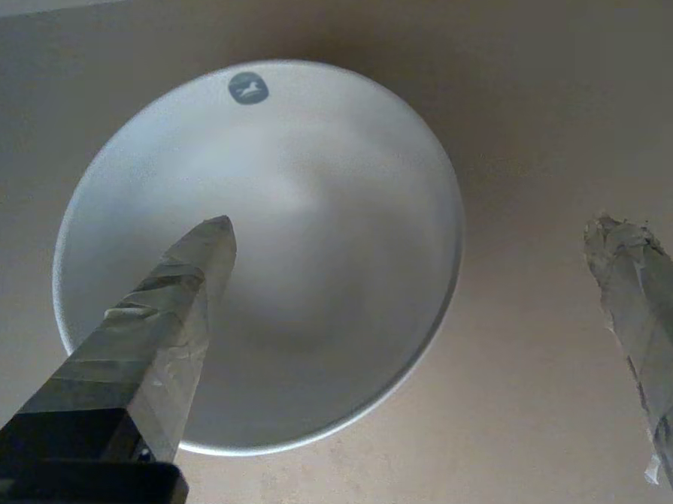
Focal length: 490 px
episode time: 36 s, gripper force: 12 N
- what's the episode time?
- 36 s
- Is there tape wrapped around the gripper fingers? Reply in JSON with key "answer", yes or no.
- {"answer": "yes"}
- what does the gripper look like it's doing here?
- Probably grasping the bowl by its rim
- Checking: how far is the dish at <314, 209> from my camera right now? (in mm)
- 188 mm
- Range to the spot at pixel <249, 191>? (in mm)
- 182 mm
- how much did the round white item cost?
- Can't tell its price from the photo.
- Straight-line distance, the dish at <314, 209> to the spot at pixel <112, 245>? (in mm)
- 71 mm
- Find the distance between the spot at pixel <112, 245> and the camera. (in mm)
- 154 mm
